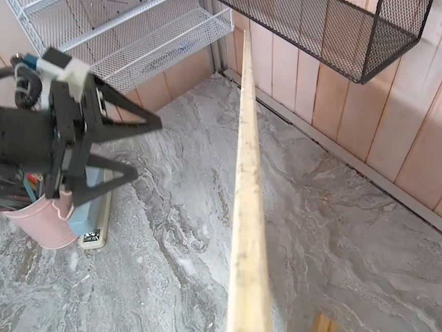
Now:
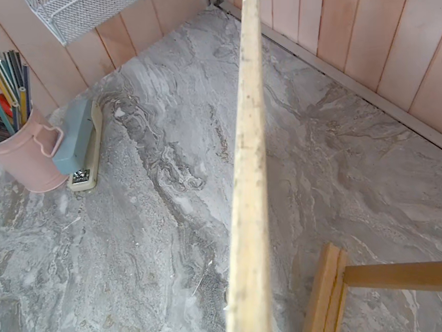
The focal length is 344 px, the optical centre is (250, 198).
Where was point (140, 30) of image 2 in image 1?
[151, 96]
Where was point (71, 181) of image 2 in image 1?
[82, 240]
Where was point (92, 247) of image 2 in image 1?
[100, 305]
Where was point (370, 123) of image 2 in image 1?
[359, 193]
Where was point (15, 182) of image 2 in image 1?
[28, 238]
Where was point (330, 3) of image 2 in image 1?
[324, 84]
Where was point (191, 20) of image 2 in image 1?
[198, 87]
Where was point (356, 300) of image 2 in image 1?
out of view
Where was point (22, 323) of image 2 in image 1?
out of view
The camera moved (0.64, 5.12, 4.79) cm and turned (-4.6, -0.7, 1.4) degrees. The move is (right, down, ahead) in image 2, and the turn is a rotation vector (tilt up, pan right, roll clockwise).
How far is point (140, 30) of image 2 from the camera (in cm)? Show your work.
In image 1: (151, 96)
Lens distortion: small, but non-square pixels can throw off triangulation
Depth: about 71.2 cm
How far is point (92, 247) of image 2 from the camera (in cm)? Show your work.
In image 1: (100, 305)
Lens distortion: small, but non-square pixels can throw off triangulation
Depth: about 49.6 cm
